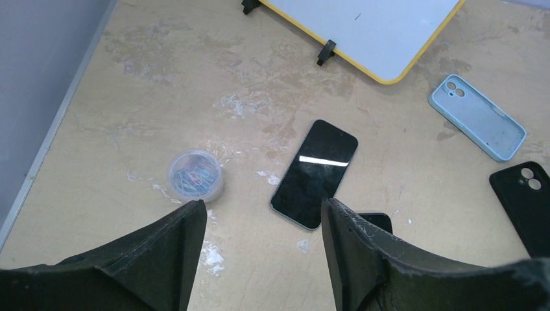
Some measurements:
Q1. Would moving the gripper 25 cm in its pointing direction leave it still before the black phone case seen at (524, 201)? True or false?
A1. False.

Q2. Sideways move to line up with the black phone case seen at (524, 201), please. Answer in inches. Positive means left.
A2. -14.5

